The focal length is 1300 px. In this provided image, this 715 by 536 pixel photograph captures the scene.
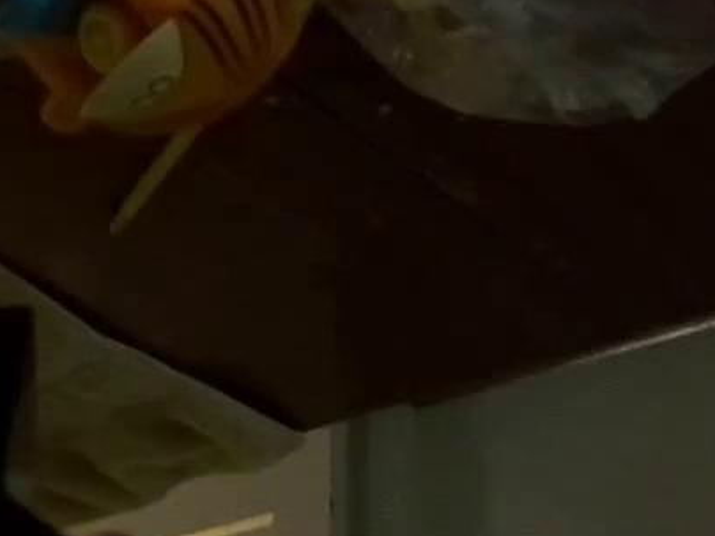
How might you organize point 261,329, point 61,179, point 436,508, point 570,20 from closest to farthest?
point 570,20, point 61,179, point 261,329, point 436,508

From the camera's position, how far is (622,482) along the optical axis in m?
1.921

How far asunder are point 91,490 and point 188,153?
297 millimetres

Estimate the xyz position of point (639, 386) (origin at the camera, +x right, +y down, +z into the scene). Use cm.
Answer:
(39.4, 16.6, 196.9)

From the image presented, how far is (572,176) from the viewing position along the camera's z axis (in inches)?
19.52

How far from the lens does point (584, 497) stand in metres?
1.938

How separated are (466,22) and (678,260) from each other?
22.9 centimetres

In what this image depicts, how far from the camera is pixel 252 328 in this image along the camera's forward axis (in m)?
0.598

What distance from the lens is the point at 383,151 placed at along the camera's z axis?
1.580ft

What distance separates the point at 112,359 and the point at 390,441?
151.6 cm

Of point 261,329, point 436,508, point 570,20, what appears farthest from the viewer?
point 436,508

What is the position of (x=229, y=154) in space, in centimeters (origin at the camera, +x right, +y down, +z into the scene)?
(-4.8, -4.2, 48.1)

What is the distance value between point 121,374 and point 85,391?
0.083 feet

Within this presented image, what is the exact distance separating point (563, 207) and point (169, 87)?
215mm

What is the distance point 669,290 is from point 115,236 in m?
0.230

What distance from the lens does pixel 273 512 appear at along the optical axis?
6.603 feet

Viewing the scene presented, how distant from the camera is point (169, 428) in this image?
2.156ft

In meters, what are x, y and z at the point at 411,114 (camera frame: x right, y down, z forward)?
(0.018, -0.054, 0.461)

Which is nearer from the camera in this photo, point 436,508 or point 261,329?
point 261,329

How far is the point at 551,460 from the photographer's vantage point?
6.517 feet

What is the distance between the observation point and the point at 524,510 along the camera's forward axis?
6.497 feet

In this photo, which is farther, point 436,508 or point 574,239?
point 436,508
